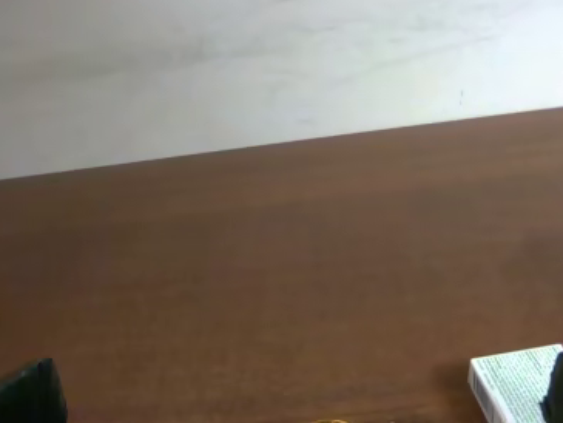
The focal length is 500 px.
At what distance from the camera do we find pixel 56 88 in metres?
0.613

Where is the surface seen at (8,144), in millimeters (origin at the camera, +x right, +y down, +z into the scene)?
(-348, -86, 657)

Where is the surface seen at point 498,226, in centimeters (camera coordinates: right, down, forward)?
(17.9, 1.2, 40.2)

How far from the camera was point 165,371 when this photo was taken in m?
0.335

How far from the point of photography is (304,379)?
1.009ft

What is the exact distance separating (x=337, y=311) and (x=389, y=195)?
0.161m

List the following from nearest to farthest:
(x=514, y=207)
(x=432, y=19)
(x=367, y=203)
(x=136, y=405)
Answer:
(x=136, y=405) < (x=514, y=207) < (x=367, y=203) < (x=432, y=19)

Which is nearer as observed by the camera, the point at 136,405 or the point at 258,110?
the point at 136,405

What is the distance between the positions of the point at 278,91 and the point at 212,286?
28.0 cm

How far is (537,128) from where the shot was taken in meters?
0.535

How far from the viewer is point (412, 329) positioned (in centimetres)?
32.5

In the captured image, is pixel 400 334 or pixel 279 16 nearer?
pixel 400 334

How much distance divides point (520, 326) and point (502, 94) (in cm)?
35.5

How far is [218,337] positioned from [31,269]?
0.225m

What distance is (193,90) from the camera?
0.600 m

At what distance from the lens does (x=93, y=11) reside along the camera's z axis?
22.15 inches

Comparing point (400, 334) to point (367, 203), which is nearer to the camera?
point (400, 334)

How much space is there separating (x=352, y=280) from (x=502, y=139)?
271 mm

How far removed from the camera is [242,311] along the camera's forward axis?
372 mm

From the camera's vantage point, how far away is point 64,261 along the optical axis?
1.567 feet

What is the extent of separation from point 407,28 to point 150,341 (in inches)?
16.42

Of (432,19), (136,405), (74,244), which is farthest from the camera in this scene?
(432,19)

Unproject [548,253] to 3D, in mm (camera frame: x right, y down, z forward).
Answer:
(199, 32, 361)
